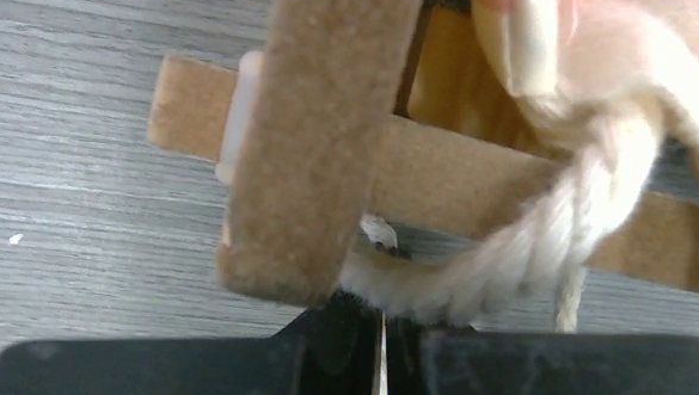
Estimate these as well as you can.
What's the depth to point (x=655, y=329)? Measure in centimetres.

16.9

Is point (x=54, y=81) in front of point (x=599, y=20), as seen from the camera? Return a boolean.

False

Given point (x=63, y=189) and point (x=361, y=86), return the one closer to the camera.

point (x=361, y=86)

What distance is point (x=557, y=87) from the camera at? Measure in centimetres.

8.8

